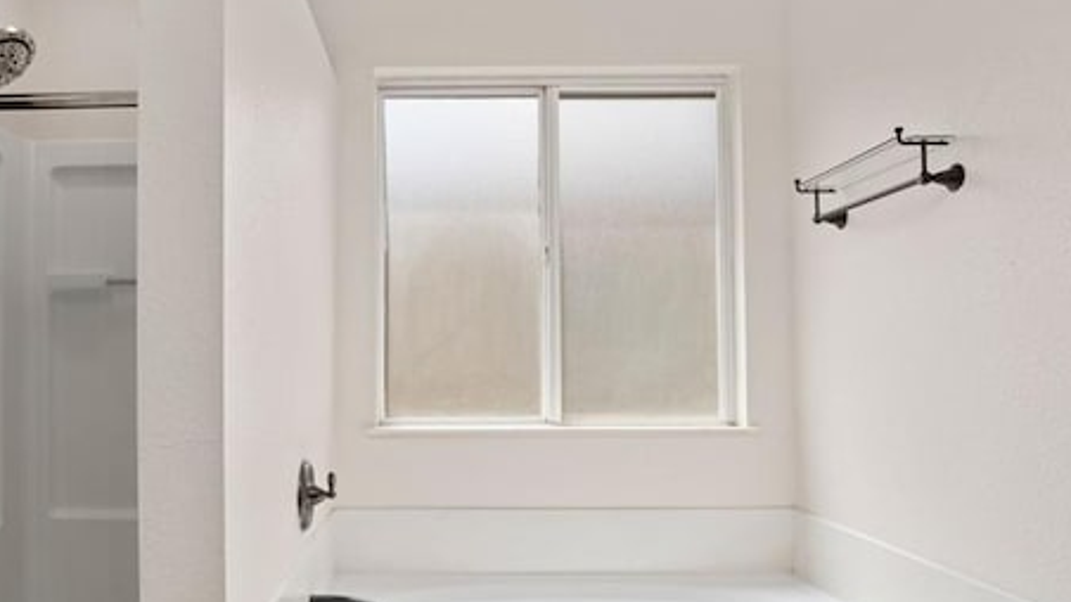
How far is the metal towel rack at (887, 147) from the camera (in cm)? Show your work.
Opposite edges: (794, 191), (955, 138)
Physical size ~ 38.6 cm
Size in the image = sqrt((955 - 794)**2 + (191 - 138)**2) = 169 px
Focal length ~ 750 px
Distance from the camera = focal length * physical size / size in the image = 750 * 38.6 / 169 = 171.3 cm
